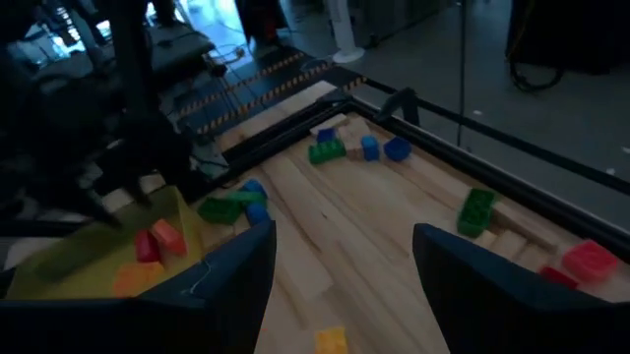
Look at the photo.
- In the picture, does the path from the red block at column 589, row 261 to the small blue brick at column 368, row 141 go down or up?
- Up
- Versus the green block at column 220, row 210, is the red block at column 589, row 261 further right or further left in the image?
- Right
- Does the green block at column 220, row 210 come in narrower than 0.07 metres? Return a boolean.
- True
- From the camera's view, to reach the small blue brick at column 368, row 141, which way must the green block at column 220, row 210 travel horizontally?
- Right
- In the wrist camera image, does the orange block at column 169, row 237 need to be moved right or left to be at the red block at column 589, row 261?
- Right
